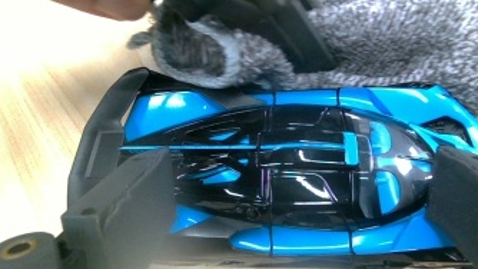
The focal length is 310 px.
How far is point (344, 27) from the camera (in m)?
0.121
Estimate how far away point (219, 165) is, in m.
0.101
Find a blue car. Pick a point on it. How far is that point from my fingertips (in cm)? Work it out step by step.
Where the fingertips would meet: pixel (297, 163), depth ≈ 11.2 cm
Blue car: pixel (304, 163), depth ≈ 9.6 cm
Forward = object depth - fingertip depth = 9.6 - 11.2 = -1.6 cm
Right of the fingertips ≈ 0.1 cm
Down from the fingertips ≈ -0.1 cm
Distance = √(forward² + right² + down²) = √((-1.6)² + 0.1² + (-0.1)²) = 1.6 cm
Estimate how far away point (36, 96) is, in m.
0.158
